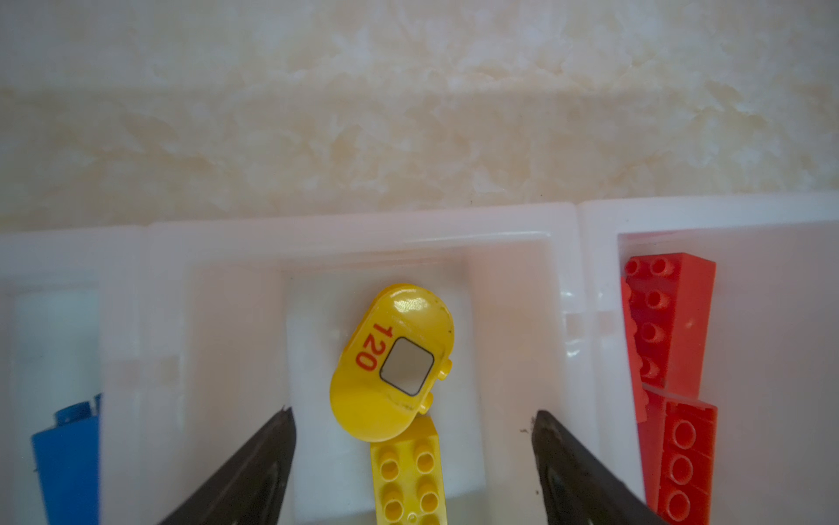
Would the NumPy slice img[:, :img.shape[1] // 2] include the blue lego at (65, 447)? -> yes
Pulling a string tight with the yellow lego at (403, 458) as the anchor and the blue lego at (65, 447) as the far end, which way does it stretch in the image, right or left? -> left
